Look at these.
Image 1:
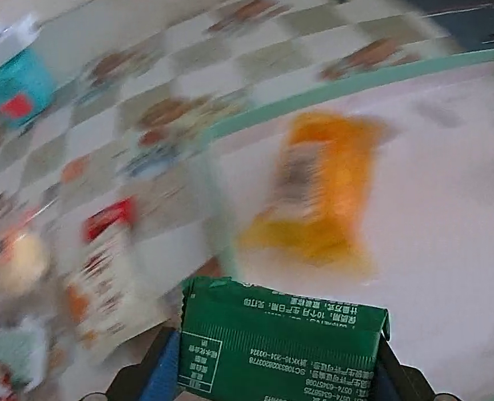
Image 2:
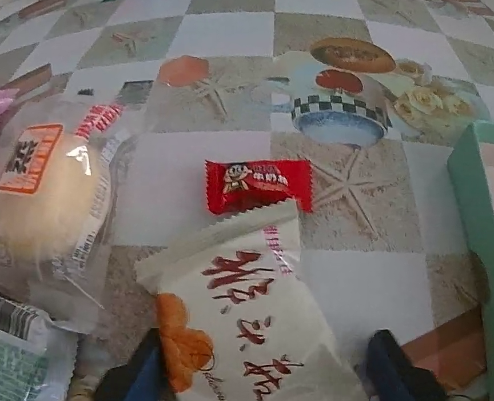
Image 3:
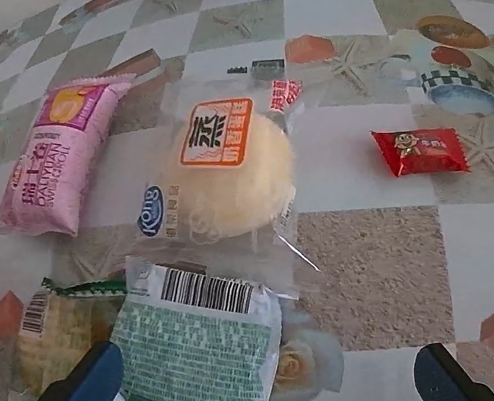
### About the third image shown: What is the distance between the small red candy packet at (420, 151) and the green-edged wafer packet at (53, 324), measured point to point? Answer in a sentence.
The real-world distance between the small red candy packet at (420, 151) and the green-edged wafer packet at (53, 324) is approximately 18 centimetres.

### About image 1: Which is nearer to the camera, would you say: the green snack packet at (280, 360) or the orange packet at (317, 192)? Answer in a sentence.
Comparing how far the green snack packet at (280, 360) and the orange packet at (317, 192) are from the camera, the nearer is the green snack packet.

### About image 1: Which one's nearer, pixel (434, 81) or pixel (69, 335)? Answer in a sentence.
Pixel (434, 81) and pixel (69, 335) differ in depth, and the closer of them is pixel (69, 335).

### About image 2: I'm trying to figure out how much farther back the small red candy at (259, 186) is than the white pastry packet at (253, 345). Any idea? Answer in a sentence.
Along the viewing axis, the small red candy at (259, 186) lies beyond the white pastry packet at (253, 345) by 4 centimetres.

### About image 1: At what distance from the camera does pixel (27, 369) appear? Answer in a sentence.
The camera depth at pixel (27, 369) is 19 centimetres.

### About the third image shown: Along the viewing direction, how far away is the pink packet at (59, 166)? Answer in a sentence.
In camera coordinates, the pink packet at (59, 166) has a depth of 17 centimetres.

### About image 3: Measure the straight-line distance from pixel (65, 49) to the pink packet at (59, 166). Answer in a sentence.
The estimated distance from the pink packet at (59, 166) to pixel (65, 49) is 19 centimetres.

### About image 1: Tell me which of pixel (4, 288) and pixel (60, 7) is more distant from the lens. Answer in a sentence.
Measured from the camera, the farther of pixel (4, 288) and pixel (60, 7) is pixel (60, 7).

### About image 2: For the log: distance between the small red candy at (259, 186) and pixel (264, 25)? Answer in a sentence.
The small red candy at (259, 186) and pixel (264, 25) are 15 centimetres apart.

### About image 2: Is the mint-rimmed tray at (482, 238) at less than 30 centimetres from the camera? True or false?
true

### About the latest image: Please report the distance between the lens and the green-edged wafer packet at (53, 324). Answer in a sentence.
The green-edged wafer packet at (53, 324) appears at a camera distance of 13 centimetres.

